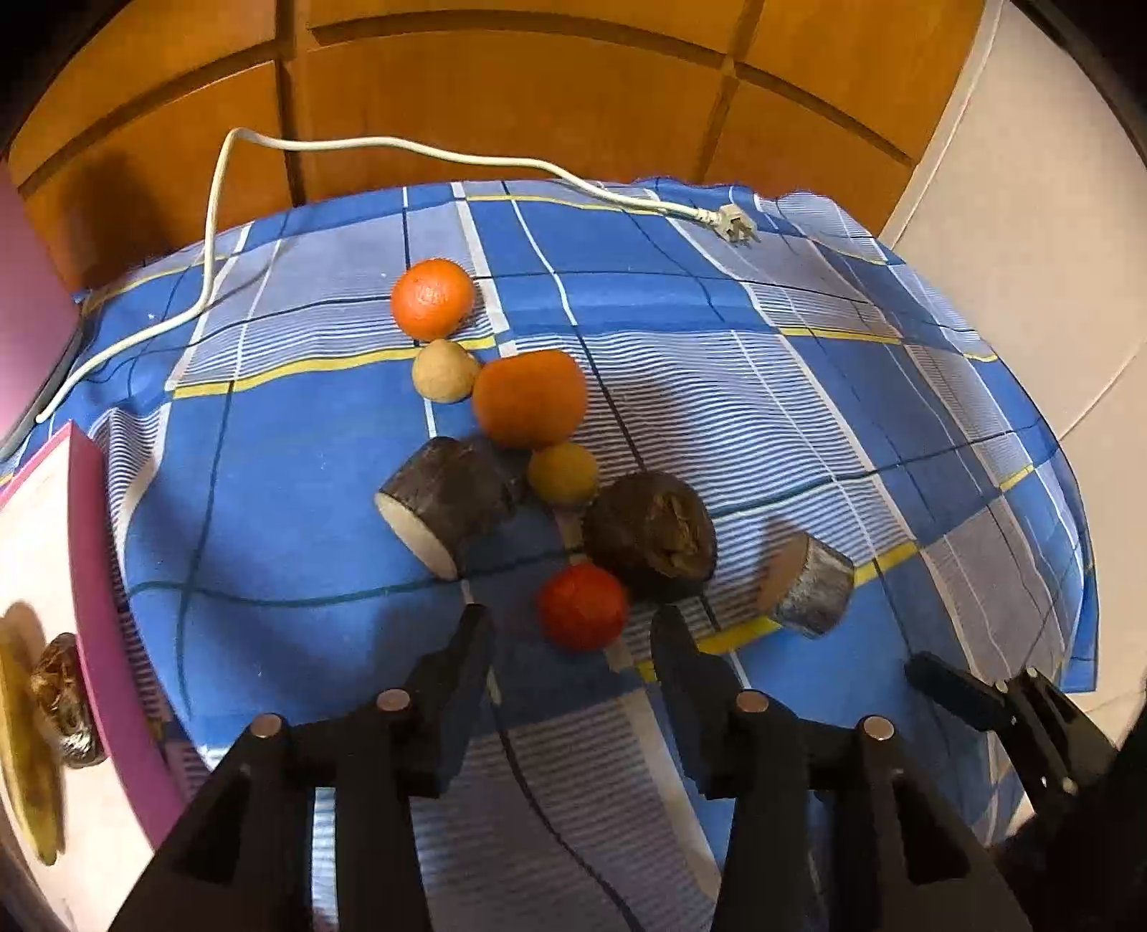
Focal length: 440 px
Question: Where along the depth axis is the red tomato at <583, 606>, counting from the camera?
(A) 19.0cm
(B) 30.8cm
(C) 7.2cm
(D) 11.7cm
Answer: D

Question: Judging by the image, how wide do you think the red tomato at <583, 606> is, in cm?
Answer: 2.5cm

